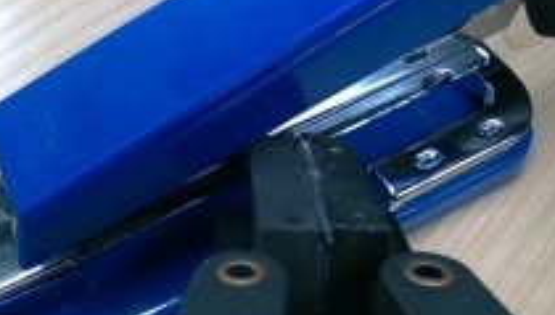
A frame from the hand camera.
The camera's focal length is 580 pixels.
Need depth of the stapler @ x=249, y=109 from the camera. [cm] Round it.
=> 9 centimeters
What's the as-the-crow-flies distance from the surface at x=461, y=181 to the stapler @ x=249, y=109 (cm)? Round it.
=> 6 centimeters
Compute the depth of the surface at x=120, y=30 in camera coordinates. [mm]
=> 93 millimeters
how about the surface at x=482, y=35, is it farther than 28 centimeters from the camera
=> no
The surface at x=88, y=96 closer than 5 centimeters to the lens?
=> no
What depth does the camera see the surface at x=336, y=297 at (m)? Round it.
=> 0.07 meters
